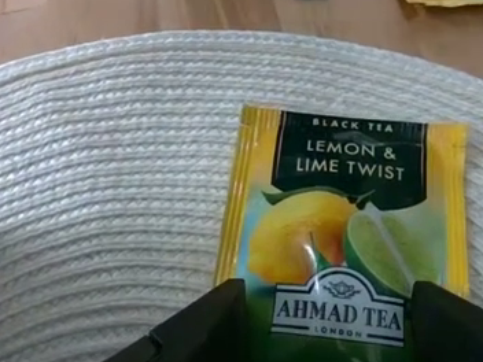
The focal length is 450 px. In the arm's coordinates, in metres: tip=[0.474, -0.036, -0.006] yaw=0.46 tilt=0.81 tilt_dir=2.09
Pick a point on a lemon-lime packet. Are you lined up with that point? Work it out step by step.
Lemon-lime packet: at (343, 218)
Going straight down, the gripper lands at: (337, 304)
Gap right in the picture ≈ 0.003 m
Gap up in the picture ≈ 0.019 m
Picture right, in the arm's axes = (cos(yaw), sin(yaw)) = (cos(0.46), sin(0.46)) = (0.896, 0.444)
Picture up, in the arm's axes = (-sin(yaw), cos(yaw)) = (-0.444, 0.896)
Move = gap right * picture right + gap up * picture up = 0.003 * (0.896, 0.444) + 0.019 * (-0.444, 0.896) = (-0.006, 0.018) m
Goal = tip + move = (0.474, -0.036) + (-0.006, 0.018) = (0.468, -0.018) m
Distance to move = sqrt((-0.006)^2 + 0.018^2) = 0.019 m
Lined up (within 0.02 m)? 0.019 < 0.02, so yes
